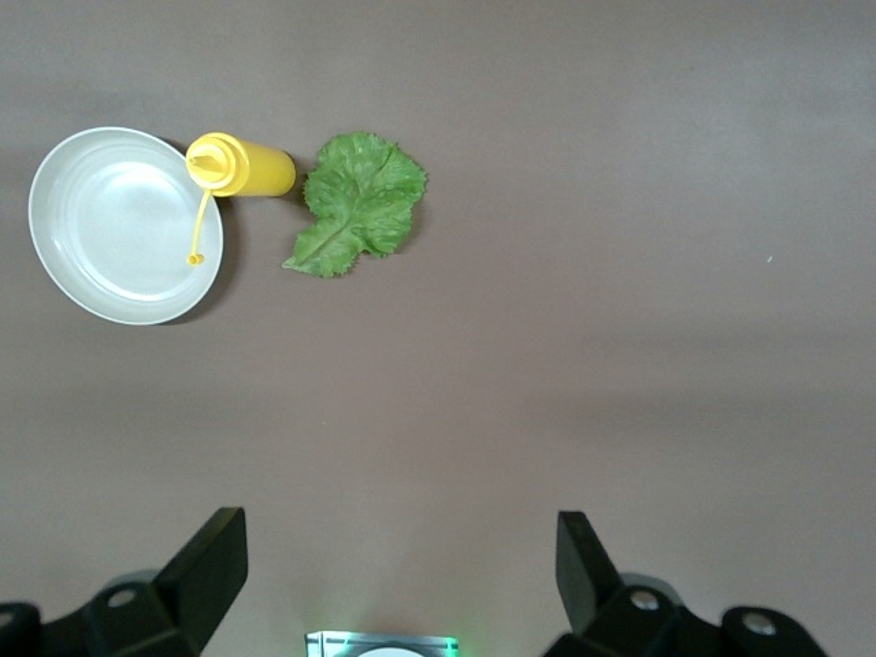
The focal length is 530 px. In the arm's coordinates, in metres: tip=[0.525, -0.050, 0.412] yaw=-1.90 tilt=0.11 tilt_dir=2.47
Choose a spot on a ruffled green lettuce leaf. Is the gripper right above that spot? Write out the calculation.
Ruffled green lettuce leaf: at (357, 203)
Where the gripper would land: (441, 304)
Offset right in the picture ≈ -0.082 m
Offset up in the picture ≈ 0.106 m
Picture right, in the arm's axes = (cos(yaw), sin(yaw)) = (cos(-1.90), sin(-1.90)) = (-0.323, -0.946)
Picture up, in the arm's axes = (-sin(yaw), cos(yaw)) = (0.946, -0.323)
Move = offset right × picture right + offset up × picture up = -0.082 × (-0.323, -0.946) + 0.106 × (0.946, -0.323) = (0.127, 0.043) m
Goal = tip + move = (0.525, -0.050) + (0.127, 0.043) = (0.652, -0.007) m
Length of the move = √(0.127² + 0.043²) = 0.134 m
Lined up (within 0.02 m)? 0.134 ≥ 0.02, so no
